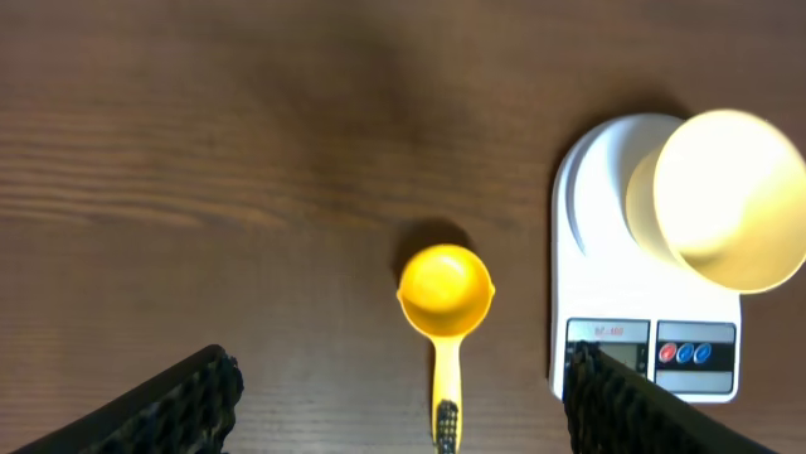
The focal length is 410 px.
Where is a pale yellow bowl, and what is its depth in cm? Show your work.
Location: (729, 196)
Opposite edges: (729, 110), (729, 289)
Size in pixels = 289 − 110 = 179 px
True size ≈ 11.9 cm
Distance = focal length × true size ÷ size in pixels = 410 × 11.9 ÷ 179 = 27.3 cm
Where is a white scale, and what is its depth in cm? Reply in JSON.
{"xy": [592, 252], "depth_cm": 29.6}
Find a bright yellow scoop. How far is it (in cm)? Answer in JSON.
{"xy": [443, 290], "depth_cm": 30.8}
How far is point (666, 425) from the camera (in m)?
0.065
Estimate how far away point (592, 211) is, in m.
0.297
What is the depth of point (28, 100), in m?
0.290
